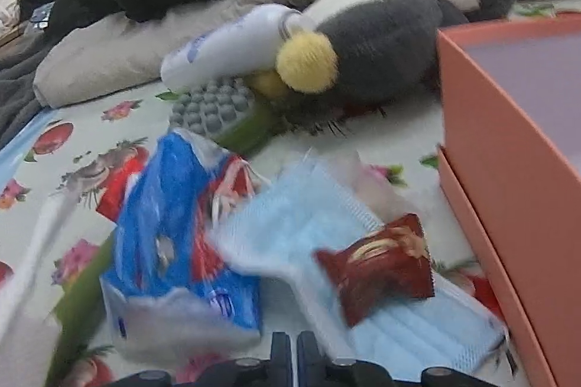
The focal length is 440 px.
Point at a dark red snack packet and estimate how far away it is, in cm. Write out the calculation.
Location: (390, 262)
Edge pixels: (336, 288), (427, 251)
Size in pixels = √((427 - 336)² + (288 - 251)²) = 98 px
Physical size ≈ 5.5 cm
Depth = focal length × physical size / size in pixels = 440 × 5.5 / 98 = 24.7 cm
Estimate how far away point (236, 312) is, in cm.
26.4
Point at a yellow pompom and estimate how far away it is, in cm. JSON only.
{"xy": [308, 65], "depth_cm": 31.9}
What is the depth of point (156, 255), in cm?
26.0
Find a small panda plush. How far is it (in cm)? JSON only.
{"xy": [367, 46], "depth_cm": 31.4}
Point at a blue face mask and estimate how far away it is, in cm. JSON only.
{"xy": [304, 214], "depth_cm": 29.1}
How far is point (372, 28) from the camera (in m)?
0.32
